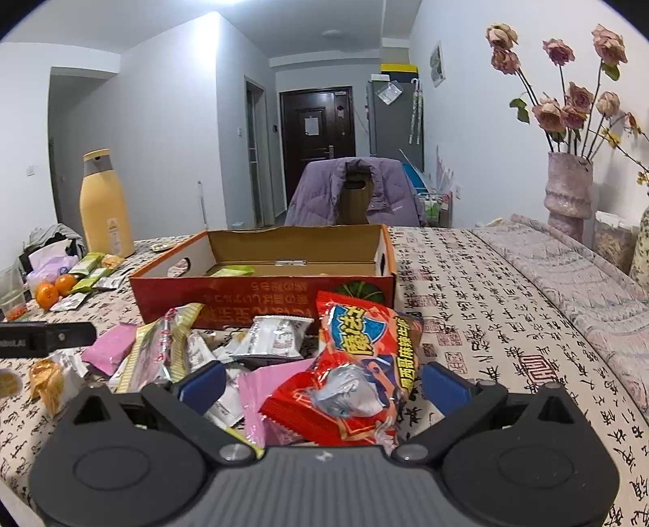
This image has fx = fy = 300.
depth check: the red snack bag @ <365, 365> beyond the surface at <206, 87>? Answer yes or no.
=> No.
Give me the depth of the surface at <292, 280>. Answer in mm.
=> Close to 299 millimetres.
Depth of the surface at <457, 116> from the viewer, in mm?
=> The depth is 1579 millimetres.
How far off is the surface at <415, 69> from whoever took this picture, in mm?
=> Close to 2471 millimetres.
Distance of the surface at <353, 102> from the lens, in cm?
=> 403.7 centimetres or so.
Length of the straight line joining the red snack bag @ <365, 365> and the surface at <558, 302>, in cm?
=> Roughly 32.4 centimetres.
